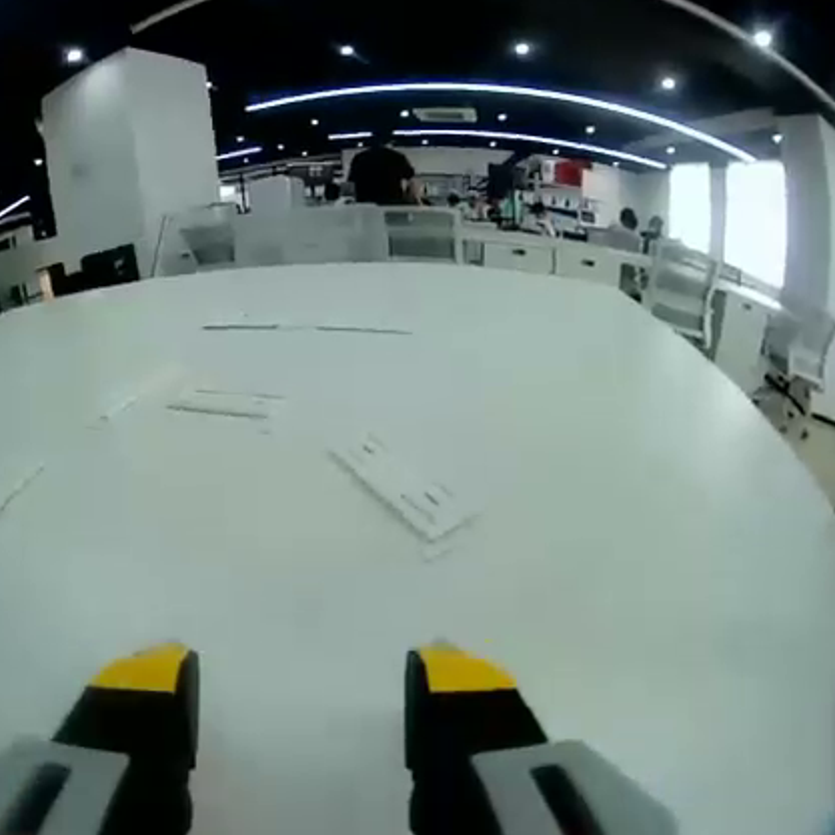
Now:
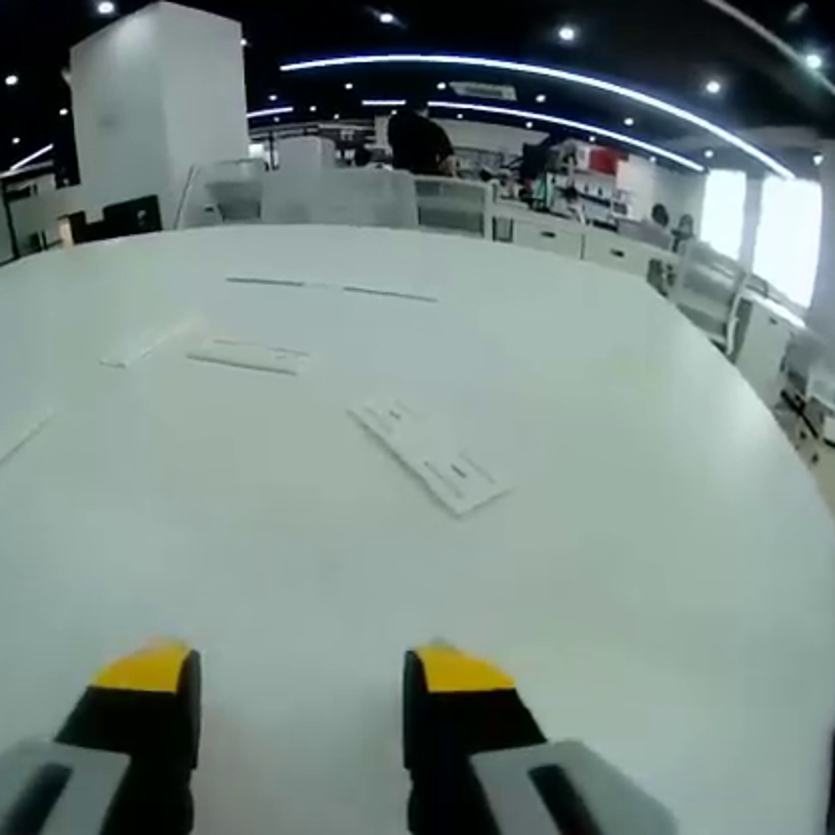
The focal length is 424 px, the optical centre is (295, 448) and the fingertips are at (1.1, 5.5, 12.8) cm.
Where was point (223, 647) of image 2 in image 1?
[219, 677]
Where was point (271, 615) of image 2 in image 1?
[262, 647]
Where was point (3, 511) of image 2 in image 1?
out of view
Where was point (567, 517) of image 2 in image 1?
[542, 533]
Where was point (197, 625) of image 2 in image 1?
[193, 641]
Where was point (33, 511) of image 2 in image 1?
[27, 562]
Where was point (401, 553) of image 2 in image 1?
[380, 582]
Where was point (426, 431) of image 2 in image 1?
[398, 460]
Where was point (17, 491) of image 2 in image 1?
[10, 543]
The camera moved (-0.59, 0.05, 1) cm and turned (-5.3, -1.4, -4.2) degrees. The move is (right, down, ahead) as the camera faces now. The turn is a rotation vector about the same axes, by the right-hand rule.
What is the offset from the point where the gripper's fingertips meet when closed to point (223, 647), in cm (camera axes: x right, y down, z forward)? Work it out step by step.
Same point in image 1: (219, 677)
Lens distortion: too large to triangulate
Estimated depth ≈ 14.2 cm
Right of the camera ≈ -2.7 cm
Down from the camera ≈ 7.3 cm
From the fingertips = (right, down, depth) - fingertips = (-2.7, 7.3, 14.2) - (1.1, 5.5, 12.8) = (-3.8, 1.8, 1.4) cm
Would closing now pinch that exact spot? maybe
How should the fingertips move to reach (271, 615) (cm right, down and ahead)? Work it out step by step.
Same point in image 1: (262, 647)
Lens distortion: too large to triangulate
Estimated depth ≈ 15.3 cm
Right of the camera ≈ -0.9 cm
Down from the camera ≈ 6.4 cm
From the fingertips = (right, down, depth) - fingertips = (-0.9, 6.4, 15.3) - (1.1, 5.5, 12.8) = (-2.0, 0.9, 2.5) cm
Would closing now pinch that exact spot? no
